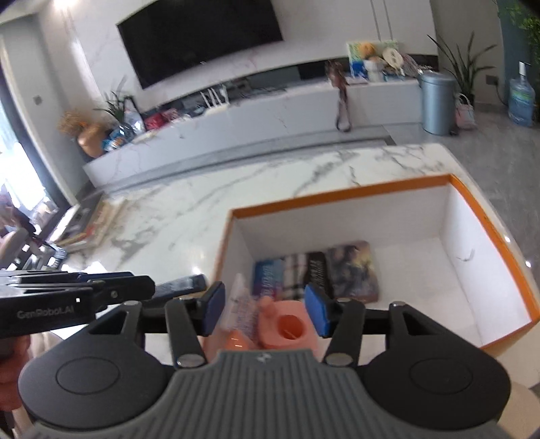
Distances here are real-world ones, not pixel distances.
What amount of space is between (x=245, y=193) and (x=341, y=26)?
1.648 m

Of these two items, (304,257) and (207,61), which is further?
(207,61)

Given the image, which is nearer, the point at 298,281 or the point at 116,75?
the point at 298,281

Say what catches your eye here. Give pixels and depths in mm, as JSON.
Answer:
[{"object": "white tube", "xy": [241, 307], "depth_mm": 225}, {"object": "pink plastic holder", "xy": [287, 329], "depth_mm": 236}, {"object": "checked case", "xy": [304, 274], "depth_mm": 329}, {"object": "picture-covered tin", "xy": [353, 268], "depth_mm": 309}, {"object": "blue packet", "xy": [267, 279], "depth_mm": 345}]

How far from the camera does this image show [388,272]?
0.314 metres

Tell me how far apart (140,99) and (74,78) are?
912 millimetres

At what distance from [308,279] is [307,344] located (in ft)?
0.379

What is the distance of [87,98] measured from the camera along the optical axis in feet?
6.025

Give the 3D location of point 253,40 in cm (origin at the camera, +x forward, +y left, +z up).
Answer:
(140.8, 9.0, 130.7)

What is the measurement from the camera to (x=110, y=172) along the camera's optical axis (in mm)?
2161

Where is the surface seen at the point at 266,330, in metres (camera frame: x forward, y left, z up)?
(0.228, 0.000, -0.098)

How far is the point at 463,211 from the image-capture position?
237 mm

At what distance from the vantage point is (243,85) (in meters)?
1.743

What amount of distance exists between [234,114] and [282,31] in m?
0.733

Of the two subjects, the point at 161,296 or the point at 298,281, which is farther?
the point at 161,296

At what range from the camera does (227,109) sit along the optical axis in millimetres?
1658

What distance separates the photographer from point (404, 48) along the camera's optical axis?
1308 millimetres

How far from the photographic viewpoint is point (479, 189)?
368 mm
